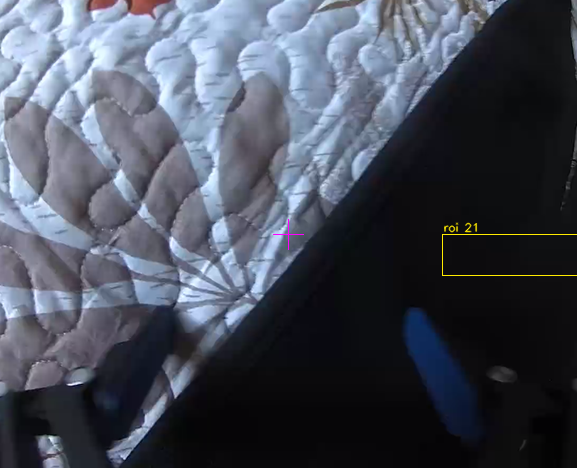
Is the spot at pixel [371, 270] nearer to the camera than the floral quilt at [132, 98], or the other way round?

The floral quilt at [132, 98]

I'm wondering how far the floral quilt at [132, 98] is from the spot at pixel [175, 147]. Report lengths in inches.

1.0 inches

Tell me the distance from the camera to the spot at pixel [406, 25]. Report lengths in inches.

5.8 inches

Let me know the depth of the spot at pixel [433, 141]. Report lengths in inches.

6.0 inches

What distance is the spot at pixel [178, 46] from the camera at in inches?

4.3 inches

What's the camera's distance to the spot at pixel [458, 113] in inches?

6.3 inches

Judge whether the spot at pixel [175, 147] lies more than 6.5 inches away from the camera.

No

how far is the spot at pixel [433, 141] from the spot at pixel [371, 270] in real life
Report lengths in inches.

3.0 inches

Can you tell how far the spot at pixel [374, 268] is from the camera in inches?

5.6 inches

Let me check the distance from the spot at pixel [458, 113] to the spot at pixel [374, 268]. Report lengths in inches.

4.1 inches

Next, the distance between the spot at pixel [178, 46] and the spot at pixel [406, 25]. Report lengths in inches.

4.9 inches

